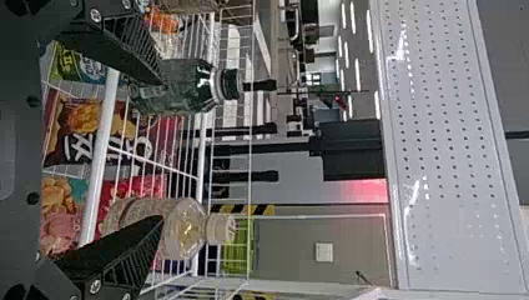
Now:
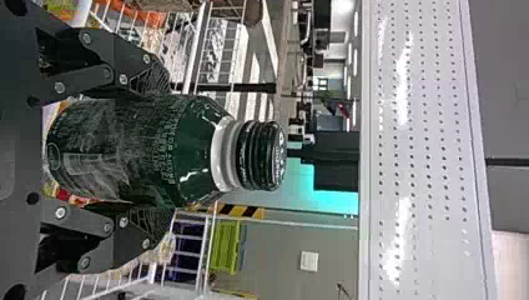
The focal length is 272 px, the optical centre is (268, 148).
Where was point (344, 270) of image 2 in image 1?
[360, 258]
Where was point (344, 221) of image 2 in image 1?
[358, 210]
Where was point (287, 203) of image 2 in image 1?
[298, 197]
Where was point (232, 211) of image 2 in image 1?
[243, 210]
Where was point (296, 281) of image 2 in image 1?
[314, 273]
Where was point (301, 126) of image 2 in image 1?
[299, 123]
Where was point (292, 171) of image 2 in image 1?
[301, 166]
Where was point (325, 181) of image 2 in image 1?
[333, 172]
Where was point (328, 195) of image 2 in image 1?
[338, 185]
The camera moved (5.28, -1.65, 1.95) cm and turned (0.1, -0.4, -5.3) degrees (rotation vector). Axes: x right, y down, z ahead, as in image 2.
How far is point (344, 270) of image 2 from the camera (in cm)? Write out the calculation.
In image 1: (360, 258)
Lens distortion: small
With the camera's turn undone = (360, 258) rotated by (-0.1, 0.4, 5.3) degrees = (352, 267)
Shift in x = 352 - 344 = 8 px, too small to triangulate
Depth: about 188.2 cm
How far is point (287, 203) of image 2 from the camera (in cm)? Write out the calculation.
In image 1: (298, 197)
Lens distortion: small
With the camera's turn undone = (298, 197) rotated by (-0.1, 0.4, 5.3) degrees = (295, 200)
Shift in x = 295 - 287 = 8 px, too small to triangulate
Depth: about 211.1 cm
